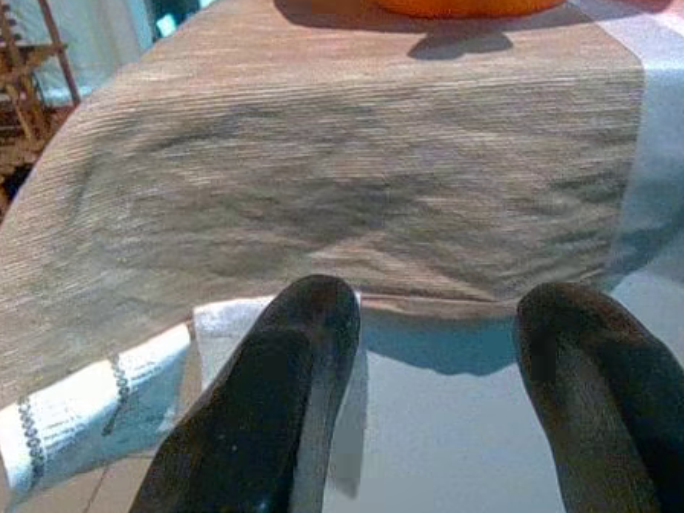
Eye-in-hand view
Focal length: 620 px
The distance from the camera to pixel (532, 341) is ninety-five millimetres.
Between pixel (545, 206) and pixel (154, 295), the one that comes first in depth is pixel (545, 206).
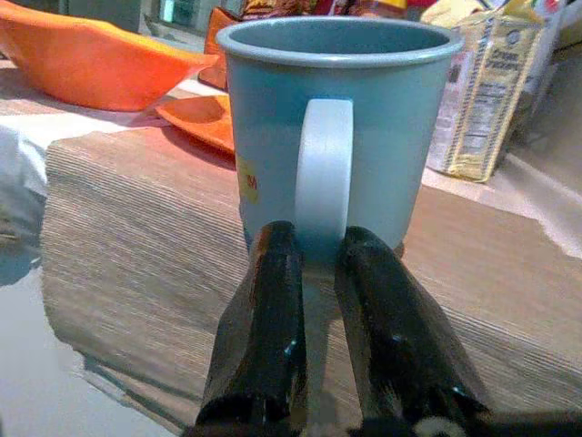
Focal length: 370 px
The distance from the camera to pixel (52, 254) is two hundred twenty millimetres.
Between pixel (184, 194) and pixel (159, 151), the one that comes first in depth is pixel (184, 194).
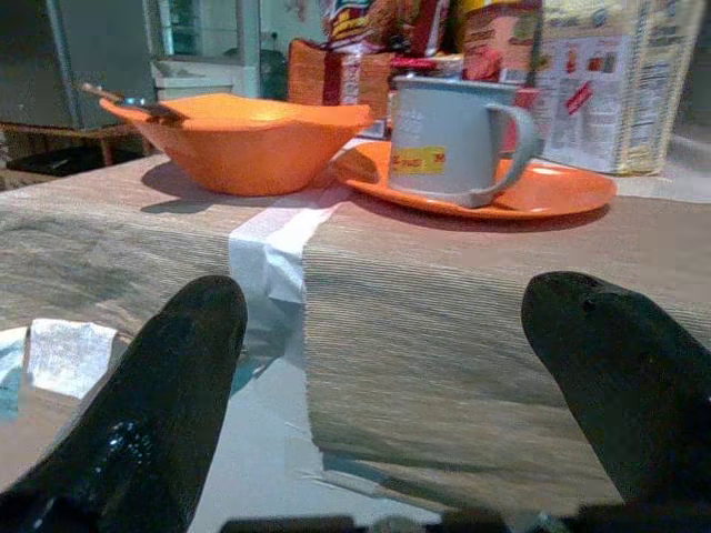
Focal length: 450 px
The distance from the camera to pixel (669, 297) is two hundred fourteen millimetres.
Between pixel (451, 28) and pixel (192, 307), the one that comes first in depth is pixel (192, 307).
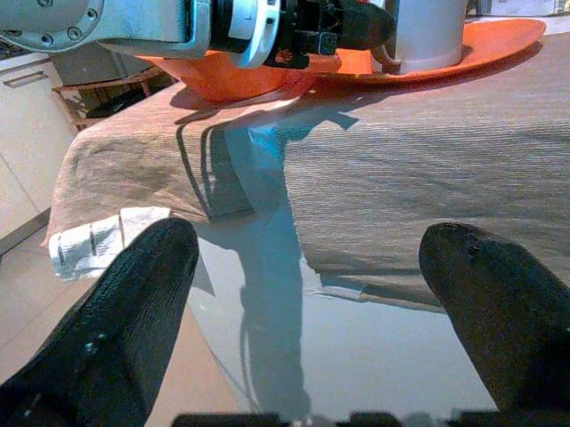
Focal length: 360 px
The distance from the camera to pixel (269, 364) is five hundred forty-two millimetres.
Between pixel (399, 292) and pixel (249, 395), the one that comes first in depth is pixel (399, 292).
